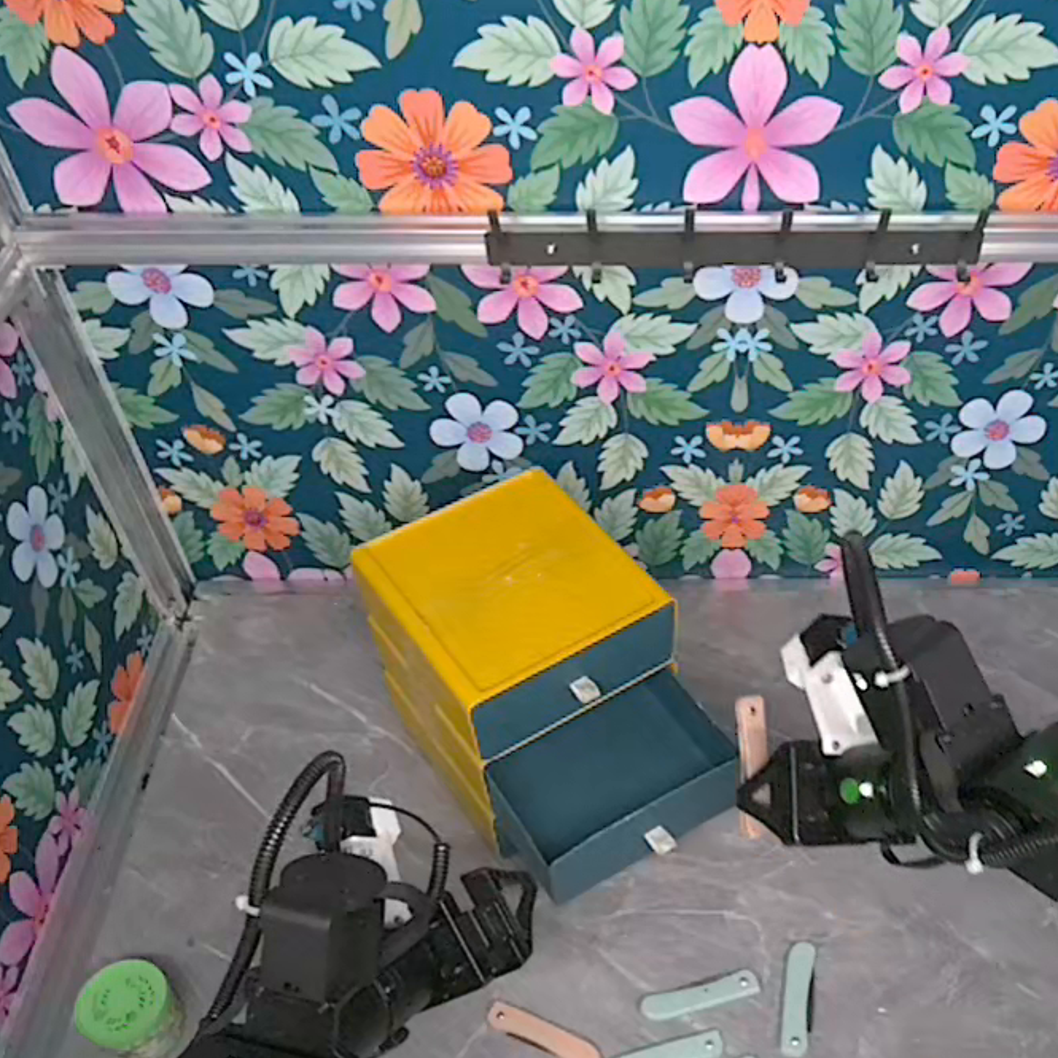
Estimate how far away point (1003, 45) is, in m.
0.85
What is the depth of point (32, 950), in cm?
101.5
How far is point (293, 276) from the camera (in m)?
0.99
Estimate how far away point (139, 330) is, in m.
1.02
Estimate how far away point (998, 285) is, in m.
1.00
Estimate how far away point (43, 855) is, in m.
1.04
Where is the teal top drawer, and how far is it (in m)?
(557, 692), 0.887 m
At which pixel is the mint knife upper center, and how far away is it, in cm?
(743, 985), 94.0 cm
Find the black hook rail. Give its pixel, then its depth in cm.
(883, 247), 93.1 cm
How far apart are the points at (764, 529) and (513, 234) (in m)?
0.41
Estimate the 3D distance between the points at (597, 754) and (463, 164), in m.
0.48
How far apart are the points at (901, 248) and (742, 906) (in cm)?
55.5
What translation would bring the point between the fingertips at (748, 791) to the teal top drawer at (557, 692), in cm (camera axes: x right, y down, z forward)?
-14.1, -6.9, 7.0
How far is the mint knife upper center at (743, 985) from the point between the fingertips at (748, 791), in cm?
20.7
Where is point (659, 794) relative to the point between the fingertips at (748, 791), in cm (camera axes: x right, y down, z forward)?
-6.3, 0.8, 7.2
